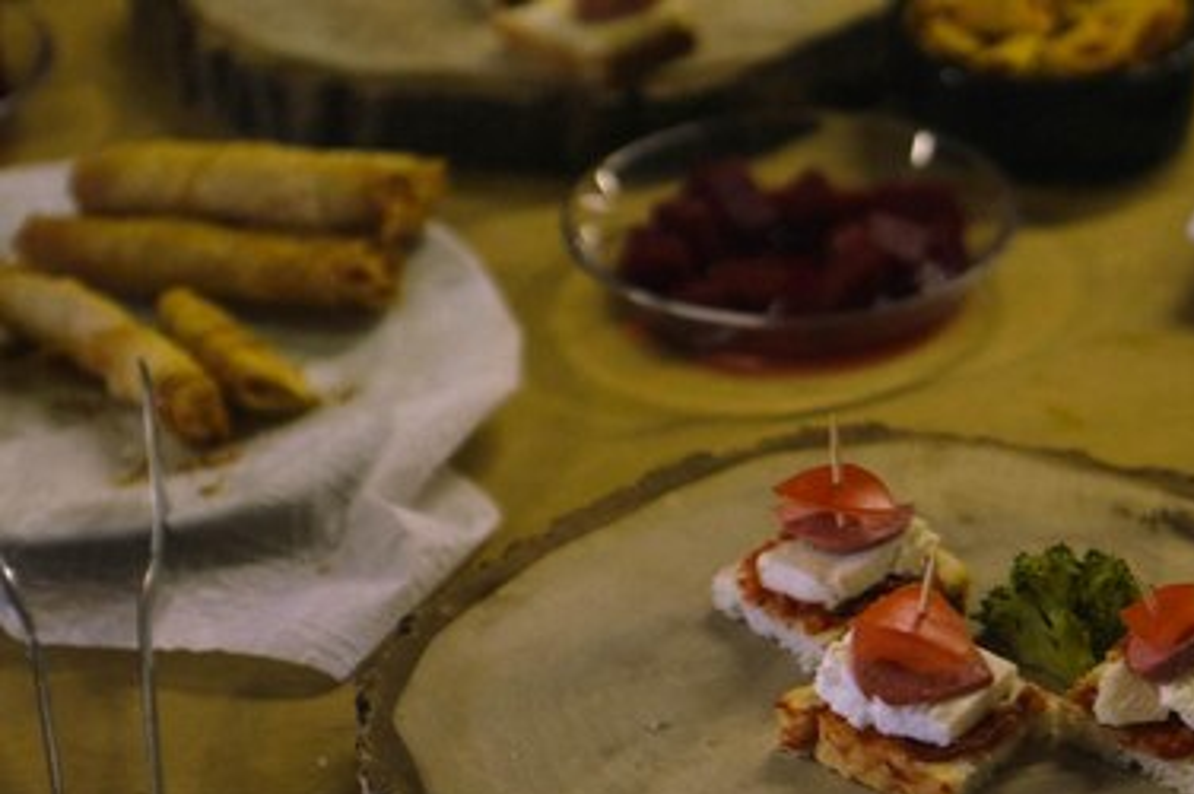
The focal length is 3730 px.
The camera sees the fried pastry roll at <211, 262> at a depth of 1280 millimeters.
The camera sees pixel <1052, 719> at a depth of 1048 millimeters.
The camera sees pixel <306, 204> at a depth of 1301 millimeters.
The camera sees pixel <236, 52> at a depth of 1423 millimeters.
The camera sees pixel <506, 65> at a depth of 1419 millimeters.
